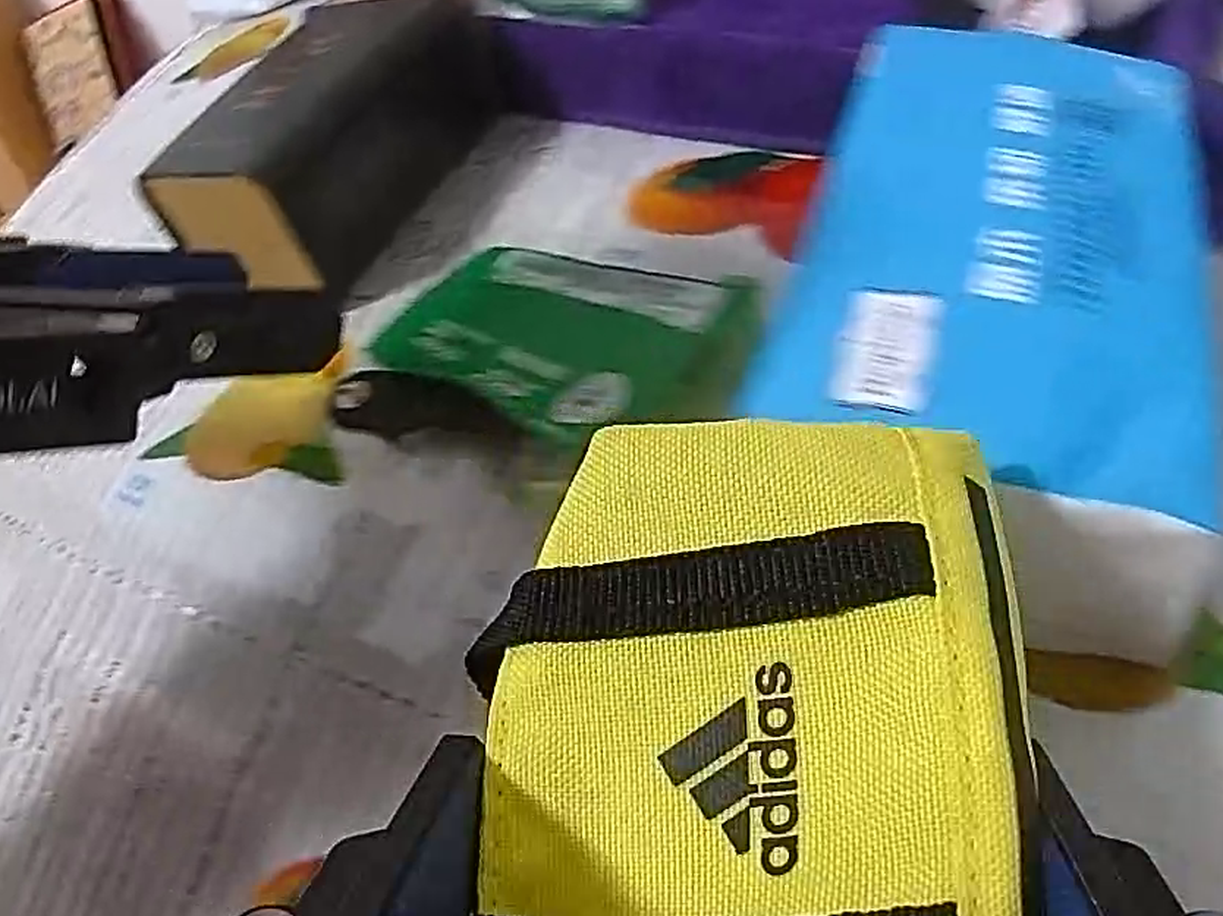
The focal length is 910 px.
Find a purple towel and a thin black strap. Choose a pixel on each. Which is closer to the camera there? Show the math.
Purple towel: pixel (741, 50), depth ≈ 26.3 cm
Thin black strap: pixel (782, 579), depth ≈ 11.1 cm
Comparison: 11.1 < 26.3
Closer: thin black strap
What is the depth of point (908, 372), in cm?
15.2
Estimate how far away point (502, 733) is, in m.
0.110
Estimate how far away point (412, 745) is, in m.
0.188
